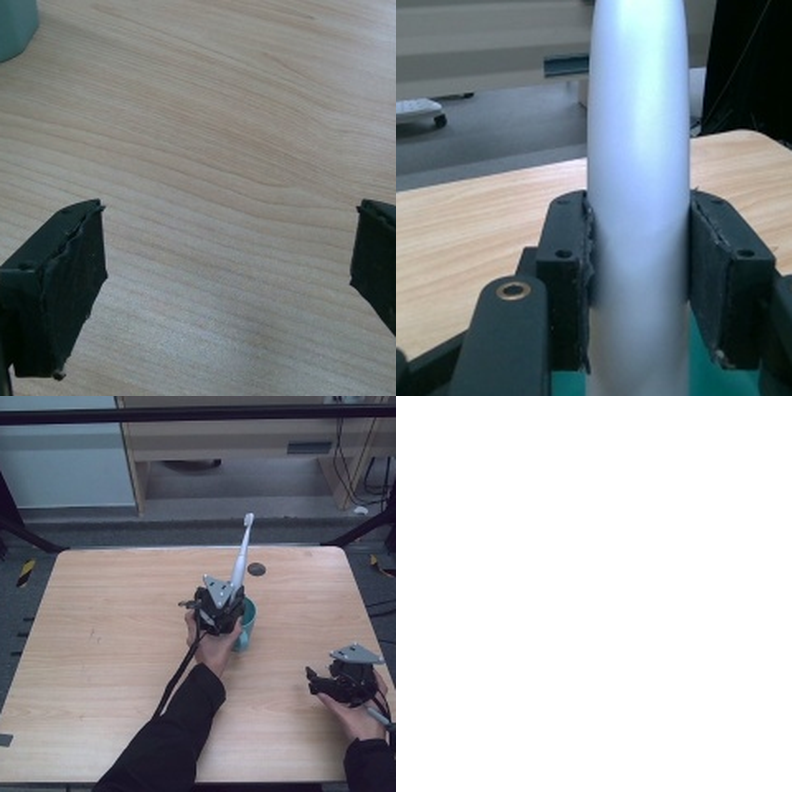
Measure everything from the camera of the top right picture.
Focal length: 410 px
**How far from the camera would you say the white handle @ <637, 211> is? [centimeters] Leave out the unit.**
9.1

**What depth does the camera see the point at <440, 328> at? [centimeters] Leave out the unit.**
24.7

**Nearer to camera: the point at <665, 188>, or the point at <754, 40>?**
point at <665, 188>

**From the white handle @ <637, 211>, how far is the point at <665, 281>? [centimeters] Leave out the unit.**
1.7

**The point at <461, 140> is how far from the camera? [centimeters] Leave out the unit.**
174.8

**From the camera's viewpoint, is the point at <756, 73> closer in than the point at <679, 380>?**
nope

